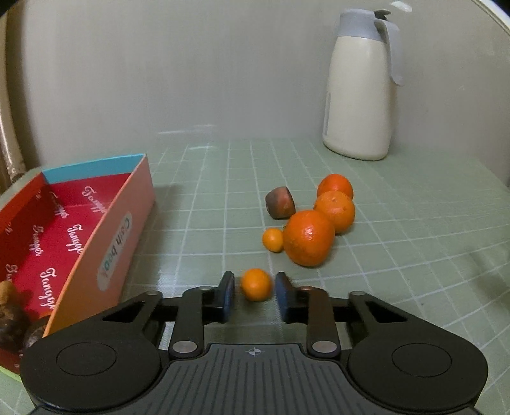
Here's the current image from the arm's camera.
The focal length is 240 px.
**Question:** Before I do anything, I need to know how wide the brown fruit at [280, 206] is.
**Answer:** ~26 millimetres

**Question:** Is the white jug or is the small orange fruit at [335, 205] the farther one from the camera?
**Answer:** the white jug

